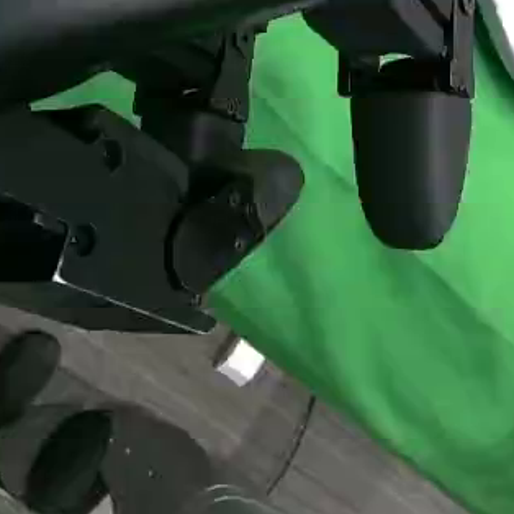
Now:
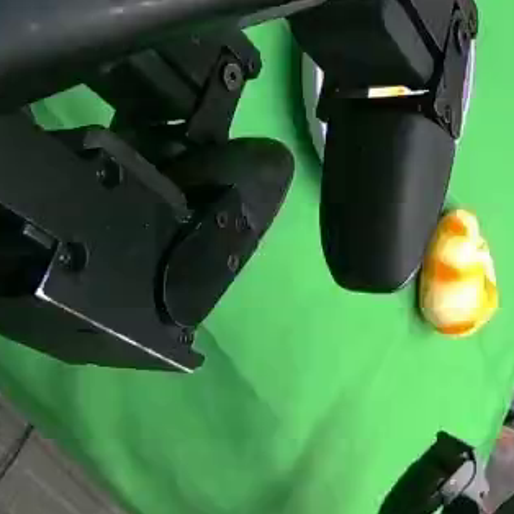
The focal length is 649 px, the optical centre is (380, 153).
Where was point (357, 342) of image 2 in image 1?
out of view
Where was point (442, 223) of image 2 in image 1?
out of view
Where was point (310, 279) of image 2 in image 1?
out of view
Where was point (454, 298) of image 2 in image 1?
out of view
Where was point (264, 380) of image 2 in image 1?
[505, 319]
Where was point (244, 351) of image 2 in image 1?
[478, 290]
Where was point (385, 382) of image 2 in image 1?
out of view
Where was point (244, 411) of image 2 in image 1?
[491, 351]
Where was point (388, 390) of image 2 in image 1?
out of view
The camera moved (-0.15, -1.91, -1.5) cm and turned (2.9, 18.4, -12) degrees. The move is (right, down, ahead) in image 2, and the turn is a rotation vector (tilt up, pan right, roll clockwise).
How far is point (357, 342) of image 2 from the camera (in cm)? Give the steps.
Match in image 1: out of view, so can't triangulate
Estimated depth ≈ 43.9 cm
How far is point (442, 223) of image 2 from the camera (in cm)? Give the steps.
Match in image 1: out of view, so can't triangulate
Estimated depth ≈ 51.9 cm
